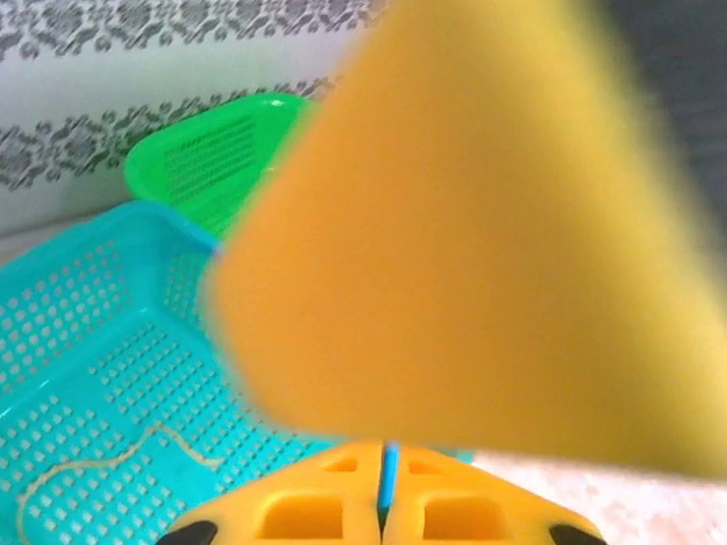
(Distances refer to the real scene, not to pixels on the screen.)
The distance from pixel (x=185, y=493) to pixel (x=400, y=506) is 15.9 inches.
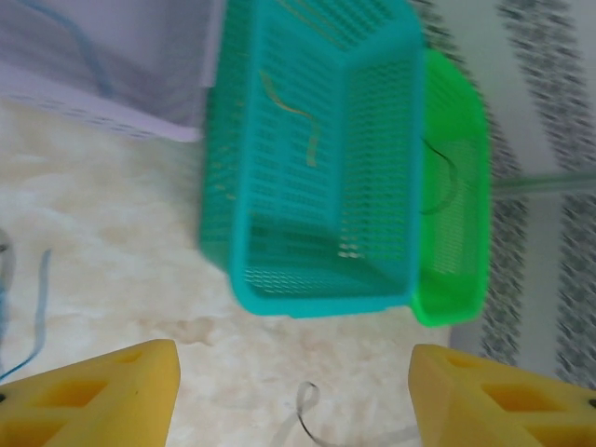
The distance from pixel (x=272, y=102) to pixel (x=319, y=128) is 3.2 inches.
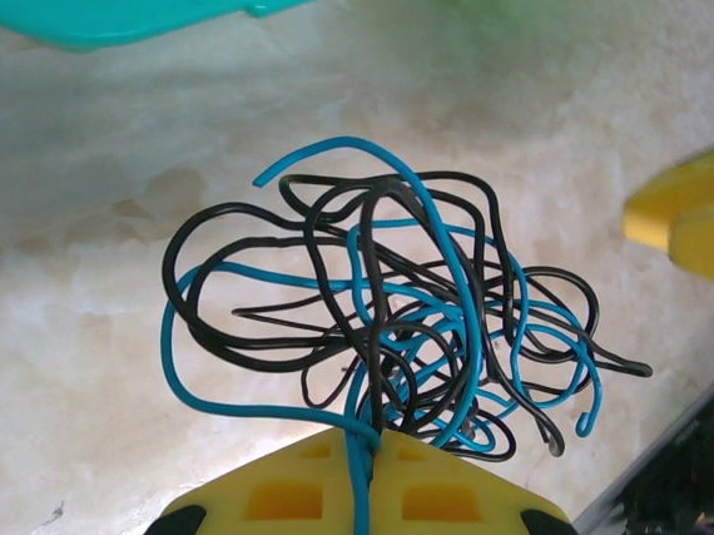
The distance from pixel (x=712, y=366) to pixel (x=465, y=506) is 19.9 inches.
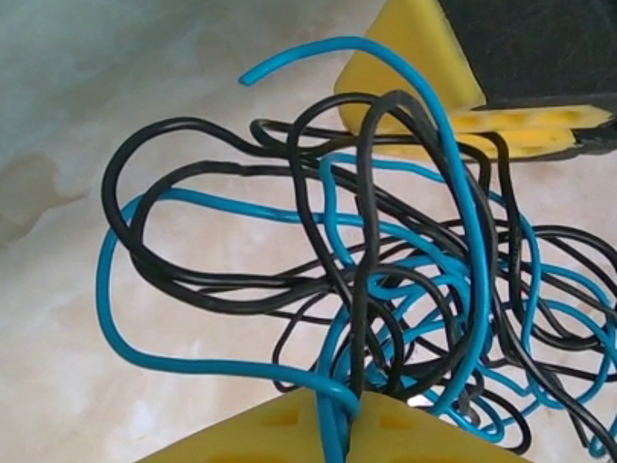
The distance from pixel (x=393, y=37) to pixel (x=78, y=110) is 6.2 inches.
